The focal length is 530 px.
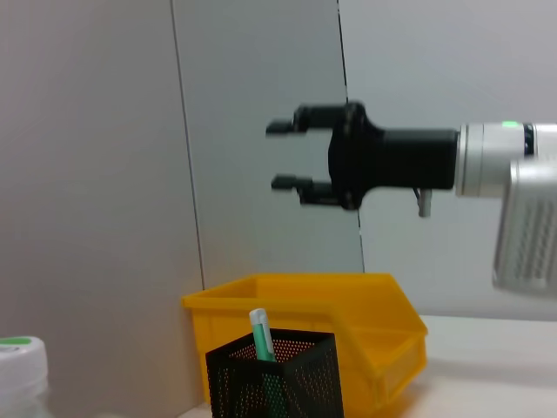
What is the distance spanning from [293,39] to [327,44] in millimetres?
104

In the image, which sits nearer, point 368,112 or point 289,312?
point 289,312

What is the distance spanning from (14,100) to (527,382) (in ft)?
1.817

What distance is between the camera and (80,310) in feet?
1.554

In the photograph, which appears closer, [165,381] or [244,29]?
[165,381]

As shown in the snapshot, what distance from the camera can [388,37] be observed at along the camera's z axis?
2.834 ft

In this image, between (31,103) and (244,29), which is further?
(244,29)

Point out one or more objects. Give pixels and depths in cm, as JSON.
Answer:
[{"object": "trash can", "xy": [383, 340], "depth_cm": 57.0}]

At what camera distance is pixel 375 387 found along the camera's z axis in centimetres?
45.5

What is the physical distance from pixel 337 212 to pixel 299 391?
0.519 m

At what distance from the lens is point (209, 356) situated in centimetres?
38.4

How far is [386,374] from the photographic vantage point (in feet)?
1.543

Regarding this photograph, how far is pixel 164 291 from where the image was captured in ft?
1.807

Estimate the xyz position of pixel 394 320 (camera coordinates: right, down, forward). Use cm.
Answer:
(13.1, 11.8, 57.1)

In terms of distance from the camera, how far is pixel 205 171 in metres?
0.613

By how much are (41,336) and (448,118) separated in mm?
653

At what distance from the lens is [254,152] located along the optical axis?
2.262 ft

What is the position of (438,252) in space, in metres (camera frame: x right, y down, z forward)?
(0.266, 0.066, 0.855)
